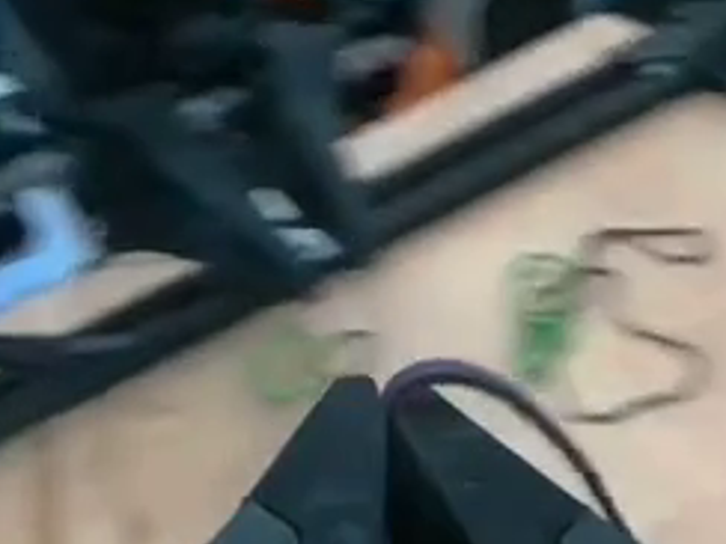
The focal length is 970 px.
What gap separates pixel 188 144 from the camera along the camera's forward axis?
11.12 inches

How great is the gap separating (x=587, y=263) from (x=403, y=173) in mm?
183

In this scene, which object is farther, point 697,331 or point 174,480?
point 174,480

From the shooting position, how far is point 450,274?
2.152 ft

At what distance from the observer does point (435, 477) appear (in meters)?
0.082

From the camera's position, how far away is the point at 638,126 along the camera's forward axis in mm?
720

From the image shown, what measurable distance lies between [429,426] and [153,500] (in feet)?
1.712

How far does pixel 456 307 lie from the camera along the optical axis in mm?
628

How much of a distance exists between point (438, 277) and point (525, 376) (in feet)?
0.398

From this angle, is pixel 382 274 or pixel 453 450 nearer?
pixel 453 450

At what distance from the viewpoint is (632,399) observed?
51.8cm

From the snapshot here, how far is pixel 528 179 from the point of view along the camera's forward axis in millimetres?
716

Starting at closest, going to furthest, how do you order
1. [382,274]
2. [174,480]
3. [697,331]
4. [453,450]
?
[453,450]
[697,331]
[174,480]
[382,274]

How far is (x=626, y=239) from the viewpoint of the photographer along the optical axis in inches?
24.57

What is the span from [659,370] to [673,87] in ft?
0.929

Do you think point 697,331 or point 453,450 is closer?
point 453,450

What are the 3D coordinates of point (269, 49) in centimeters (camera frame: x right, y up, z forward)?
(-3.0, 7.2, 30.9)

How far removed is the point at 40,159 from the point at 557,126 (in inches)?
20.16

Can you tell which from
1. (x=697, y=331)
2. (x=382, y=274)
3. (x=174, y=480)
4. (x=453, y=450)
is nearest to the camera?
(x=453, y=450)

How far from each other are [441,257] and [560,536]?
60.6cm

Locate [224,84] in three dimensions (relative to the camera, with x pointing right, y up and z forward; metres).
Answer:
(-0.045, 0.061, 0.311)

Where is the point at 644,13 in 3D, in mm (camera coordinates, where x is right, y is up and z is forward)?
(656, 608, 2294)

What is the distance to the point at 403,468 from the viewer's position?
8.8 cm
